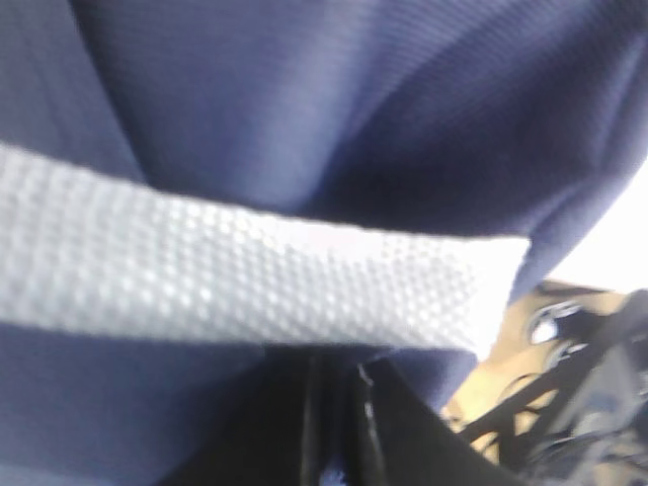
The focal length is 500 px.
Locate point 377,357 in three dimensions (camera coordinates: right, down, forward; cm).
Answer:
(1.0, 2.5, 9.7)

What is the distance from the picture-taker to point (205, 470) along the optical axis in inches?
2.47

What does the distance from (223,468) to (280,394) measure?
21 mm

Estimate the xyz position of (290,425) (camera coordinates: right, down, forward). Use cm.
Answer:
(-0.5, 3.0, 7.4)

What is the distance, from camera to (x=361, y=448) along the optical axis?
7.1cm

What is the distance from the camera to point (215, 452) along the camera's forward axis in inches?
2.66

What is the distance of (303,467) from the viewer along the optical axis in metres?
0.064

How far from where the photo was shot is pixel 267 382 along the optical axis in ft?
0.290

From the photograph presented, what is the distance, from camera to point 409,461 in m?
0.065

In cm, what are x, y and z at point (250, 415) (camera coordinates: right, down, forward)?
(-1.1, 2.9, 7.8)

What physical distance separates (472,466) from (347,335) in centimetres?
3.3

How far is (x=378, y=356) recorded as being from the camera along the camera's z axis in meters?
0.096

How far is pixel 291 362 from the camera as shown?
0.094 metres

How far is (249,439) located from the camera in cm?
7.1
